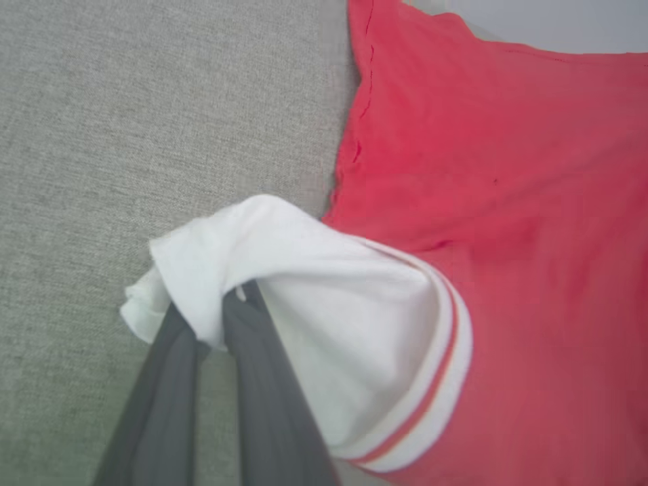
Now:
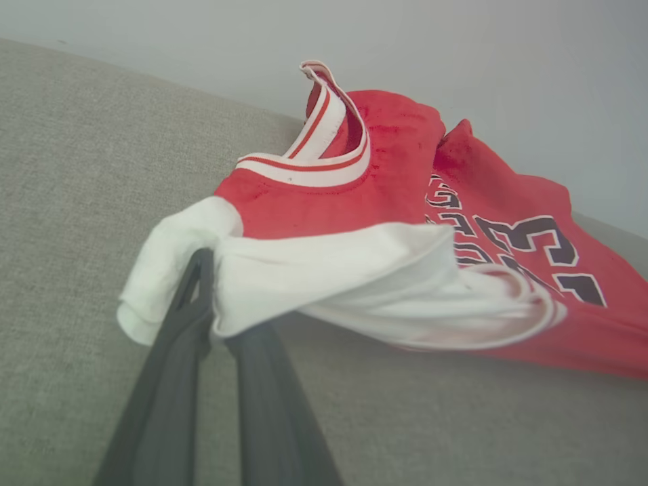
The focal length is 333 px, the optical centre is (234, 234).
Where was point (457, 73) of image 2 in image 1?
out of view
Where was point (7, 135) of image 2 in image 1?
out of view
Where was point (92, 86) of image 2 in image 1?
out of view
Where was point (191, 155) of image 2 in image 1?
out of view
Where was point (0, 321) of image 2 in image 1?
[14, 39]
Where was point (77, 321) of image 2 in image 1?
[78, 48]
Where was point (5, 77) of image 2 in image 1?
out of view
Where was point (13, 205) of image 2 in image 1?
out of view
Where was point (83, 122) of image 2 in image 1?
out of view
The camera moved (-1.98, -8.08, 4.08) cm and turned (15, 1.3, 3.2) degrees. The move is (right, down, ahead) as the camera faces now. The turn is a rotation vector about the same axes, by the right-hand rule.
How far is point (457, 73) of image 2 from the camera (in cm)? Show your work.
Same point in image 1: out of view, so can't triangulate
Estimated depth ≈ 42.9 cm
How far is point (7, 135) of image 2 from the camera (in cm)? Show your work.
Same point in image 1: out of view, so can't triangulate
Estimated depth ≈ 19.9 cm
